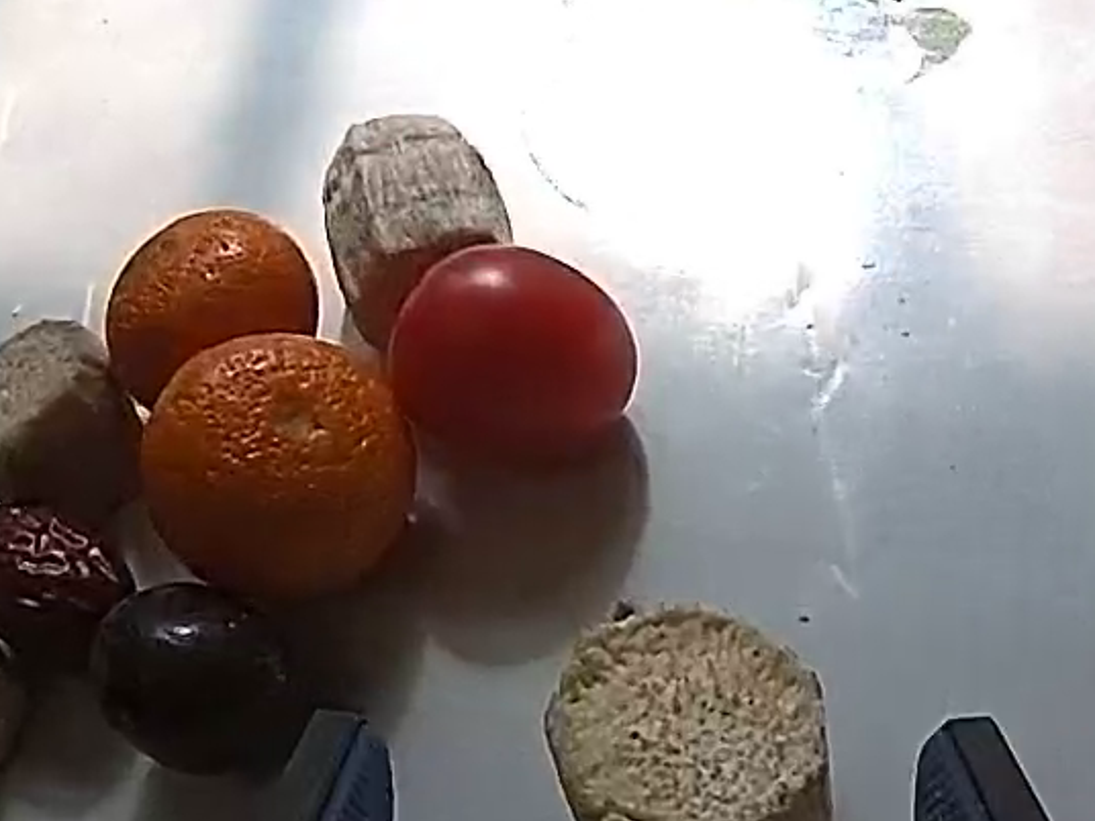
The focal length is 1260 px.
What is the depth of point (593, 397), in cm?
16.2
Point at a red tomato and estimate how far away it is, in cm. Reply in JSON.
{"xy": [513, 350], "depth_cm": 15.8}
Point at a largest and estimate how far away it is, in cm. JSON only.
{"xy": [278, 462], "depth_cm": 14.8}
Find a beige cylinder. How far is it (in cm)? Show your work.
Pixel: (687, 795)
Opposite edges: (565, 794), (830, 759)
Apparent size = √((830 - 565)² + (794 - 759)²) = 267 px
Real size ≈ 2.7 cm
Depth = focal length · real size / apparent size = 1260 · 2.7 / 267 = 12.7 cm
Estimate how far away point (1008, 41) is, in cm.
21.7
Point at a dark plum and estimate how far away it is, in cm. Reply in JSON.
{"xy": [188, 674], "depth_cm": 13.8}
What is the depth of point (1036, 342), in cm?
17.5
